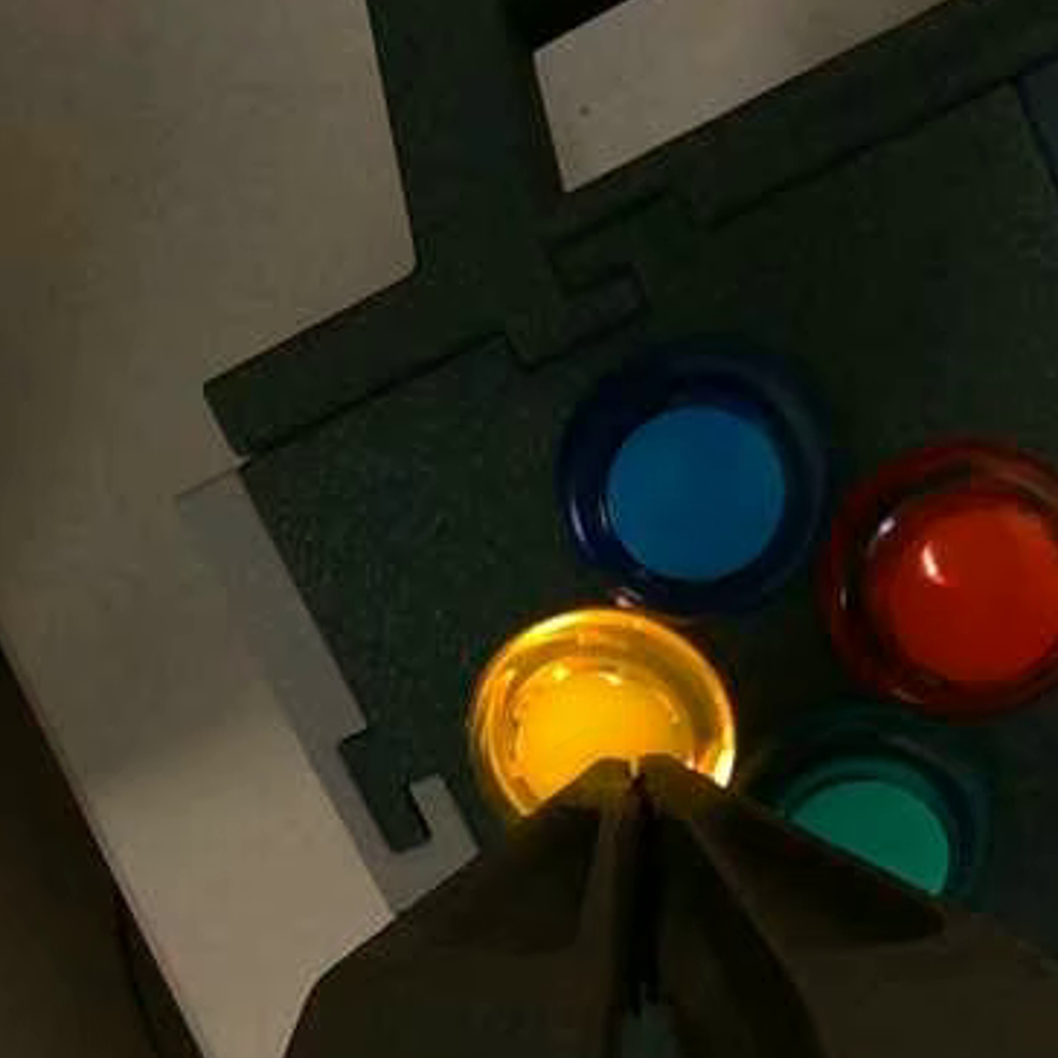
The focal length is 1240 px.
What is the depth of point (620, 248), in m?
0.141
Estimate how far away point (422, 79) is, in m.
0.140
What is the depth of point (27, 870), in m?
0.445
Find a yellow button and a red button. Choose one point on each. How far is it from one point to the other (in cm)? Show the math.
Yellow button: at (597, 690), depth ≈ 14.8 cm
Red button: at (963, 565), depth ≈ 13.7 cm
Offset in the image plane ≈ 4.3 cm
Depth offset = 14.8 - 13.7 = 1.1 cm
Straight-line distance = √(offset in the image plane² + depth offset²) = √(4.3² + 1.1²) = 4.4 cm
